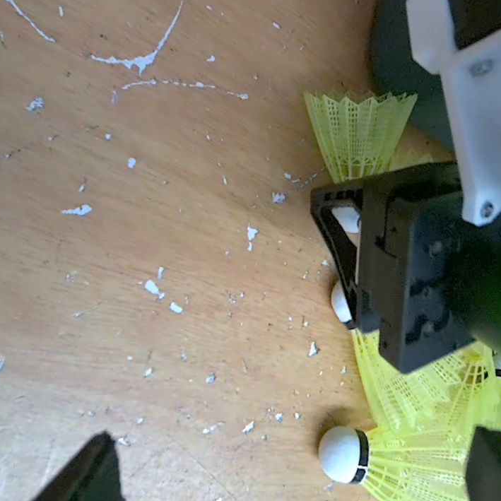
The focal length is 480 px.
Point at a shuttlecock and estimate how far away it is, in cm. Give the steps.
Location: (405, 467)
Edge pixels: (378, 499), (421, 431)
Apparent size = √((421 - 378)² + (499 - 431)²) = 80 px
True size ≈ 4.9 cm
Distance from the camera = focal length × true size / apparent size = 480 × 4.9 / 80 = 29.4 cm
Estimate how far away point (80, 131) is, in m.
0.216
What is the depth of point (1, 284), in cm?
19.6
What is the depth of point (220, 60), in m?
0.257
